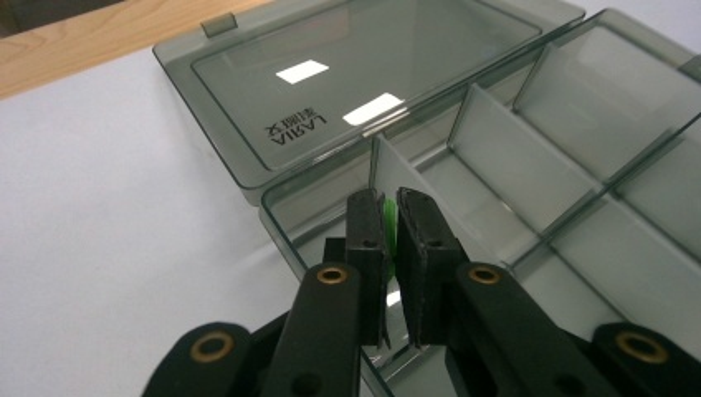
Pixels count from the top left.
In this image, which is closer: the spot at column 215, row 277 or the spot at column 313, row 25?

the spot at column 215, row 277

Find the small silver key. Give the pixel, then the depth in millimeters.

no small silver key in this image

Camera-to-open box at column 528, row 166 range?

about 144 mm

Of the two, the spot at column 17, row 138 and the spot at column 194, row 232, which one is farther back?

the spot at column 17, row 138

